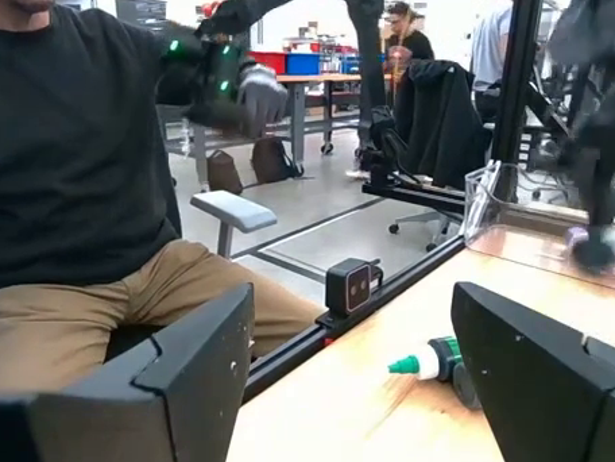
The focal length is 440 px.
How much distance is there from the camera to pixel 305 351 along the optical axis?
403 millimetres

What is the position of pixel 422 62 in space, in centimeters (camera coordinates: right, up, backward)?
(65.1, 94.8, -244.1)

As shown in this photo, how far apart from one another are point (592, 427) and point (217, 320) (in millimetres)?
62

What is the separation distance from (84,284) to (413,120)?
2.260 m

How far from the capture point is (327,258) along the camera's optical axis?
2.534 meters

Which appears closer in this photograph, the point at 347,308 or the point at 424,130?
the point at 347,308

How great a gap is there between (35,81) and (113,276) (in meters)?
0.318

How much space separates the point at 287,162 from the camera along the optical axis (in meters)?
3.892

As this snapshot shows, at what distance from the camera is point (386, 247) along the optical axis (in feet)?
8.748

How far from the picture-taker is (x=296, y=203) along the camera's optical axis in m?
3.512

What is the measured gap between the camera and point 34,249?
0.669 m

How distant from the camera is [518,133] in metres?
0.702

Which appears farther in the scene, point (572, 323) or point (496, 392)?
point (572, 323)

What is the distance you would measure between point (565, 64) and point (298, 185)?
364.3cm

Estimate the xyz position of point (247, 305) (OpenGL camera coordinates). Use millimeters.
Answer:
(-13, -17, -98)

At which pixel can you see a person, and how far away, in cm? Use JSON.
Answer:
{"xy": [50, 189], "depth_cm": 65.5}

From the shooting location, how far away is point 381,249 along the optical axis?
266.7cm

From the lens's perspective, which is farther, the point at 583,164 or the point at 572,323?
the point at 572,323
